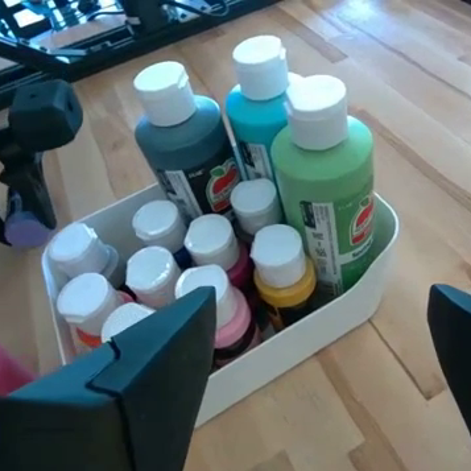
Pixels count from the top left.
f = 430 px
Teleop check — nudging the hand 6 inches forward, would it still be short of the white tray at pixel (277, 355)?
nope
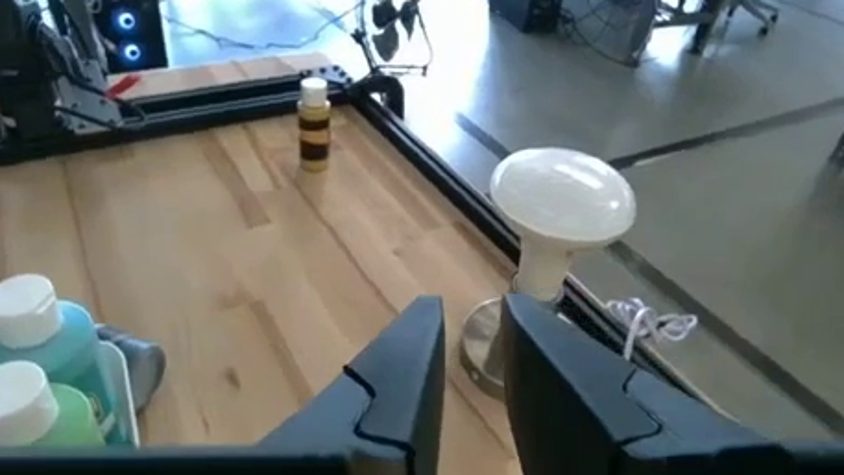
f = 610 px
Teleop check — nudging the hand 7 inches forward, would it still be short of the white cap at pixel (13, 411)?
nope
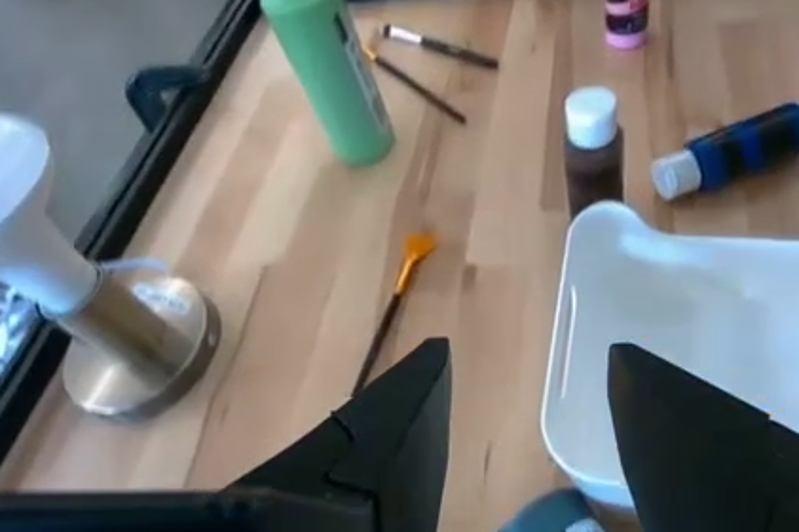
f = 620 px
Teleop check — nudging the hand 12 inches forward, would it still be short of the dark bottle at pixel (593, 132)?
nope
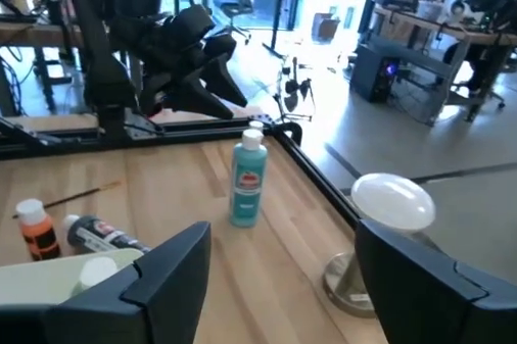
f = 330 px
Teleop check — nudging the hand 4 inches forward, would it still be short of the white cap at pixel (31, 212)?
yep
